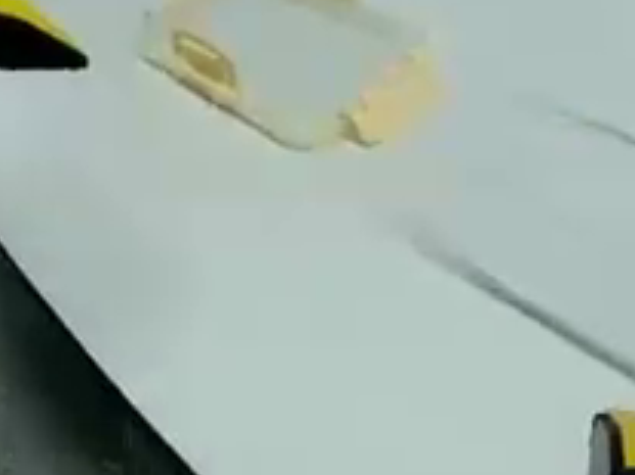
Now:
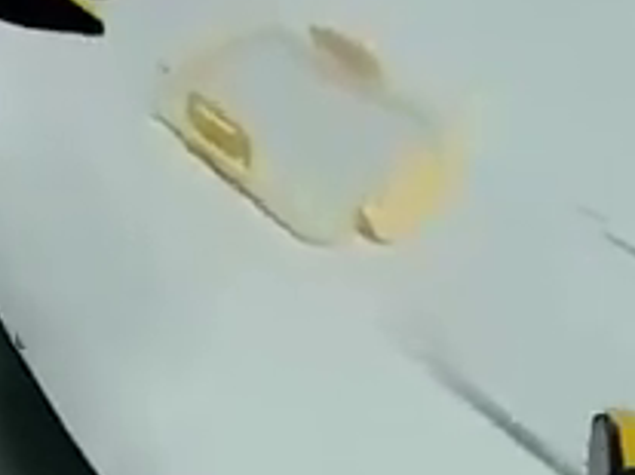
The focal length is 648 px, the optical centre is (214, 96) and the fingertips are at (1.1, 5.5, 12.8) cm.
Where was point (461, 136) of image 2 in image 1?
[440, 48]
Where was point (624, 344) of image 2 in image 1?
[617, 223]
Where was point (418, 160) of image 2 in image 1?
[399, 70]
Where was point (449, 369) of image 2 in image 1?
[441, 249]
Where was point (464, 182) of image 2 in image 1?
[444, 84]
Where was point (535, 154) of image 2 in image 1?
[512, 56]
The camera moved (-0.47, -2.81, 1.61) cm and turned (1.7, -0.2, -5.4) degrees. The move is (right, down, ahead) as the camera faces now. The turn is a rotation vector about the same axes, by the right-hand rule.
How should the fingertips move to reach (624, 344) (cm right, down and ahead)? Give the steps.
Match in image 1: (617, 223)
Lens distortion: too large to triangulate
Estimated depth ≈ 21.6 cm
Right of the camera ≈ 17.0 cm
Down from the camera ≈ 10.4 cm
Offset = (right, down, depth) - fingertips = (17.0, 10.4, 21.6) - (1.1, 5.5, 12.8) = (15.9, 4.9, 8.8) cm
Would closing now pinch that exact spot? no
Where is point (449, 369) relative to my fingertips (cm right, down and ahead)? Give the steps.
Match in image 1: (441, 249)
Lens distortion: too large to triangulate
Estimated depth ≈ 23.2 cm
Right of the camera ≈ 9.4 cm
Down from the camera ≈ 11.0 cm
Offset = (right, down, depth) - fingertips = (9.4, 11.0, 23.2) - (1.1, 5.5, 12.8) = (8.3, 5.5, 10.4) cm
Would closing now pinch that exact spot? no
